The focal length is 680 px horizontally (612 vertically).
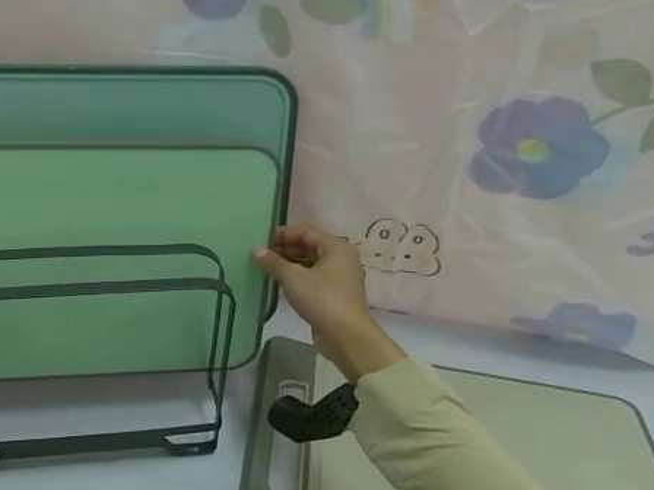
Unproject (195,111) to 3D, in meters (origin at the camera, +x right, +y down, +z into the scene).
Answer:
(-0.106, -0.120, 0.539)

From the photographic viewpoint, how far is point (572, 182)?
1.959 ft

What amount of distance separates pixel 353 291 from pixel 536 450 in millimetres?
286

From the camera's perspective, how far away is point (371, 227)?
662mm

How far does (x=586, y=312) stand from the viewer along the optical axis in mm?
720

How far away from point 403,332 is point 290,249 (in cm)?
26.2

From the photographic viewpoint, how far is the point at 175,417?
597mm

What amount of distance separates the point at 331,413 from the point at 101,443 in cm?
23.5

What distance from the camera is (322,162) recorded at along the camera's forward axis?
24.14 inches

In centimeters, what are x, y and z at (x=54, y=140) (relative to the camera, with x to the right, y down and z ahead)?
(-21.9, -9.3, 51.7)

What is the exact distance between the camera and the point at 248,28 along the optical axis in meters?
0.515

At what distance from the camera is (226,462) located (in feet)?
1.947

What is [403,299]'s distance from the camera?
0.770m

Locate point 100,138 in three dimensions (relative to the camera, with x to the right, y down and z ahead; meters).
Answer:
(-0.184, -0.096, 0.528)

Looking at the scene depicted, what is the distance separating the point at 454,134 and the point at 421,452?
28.3cm

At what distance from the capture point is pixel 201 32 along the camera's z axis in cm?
51.3
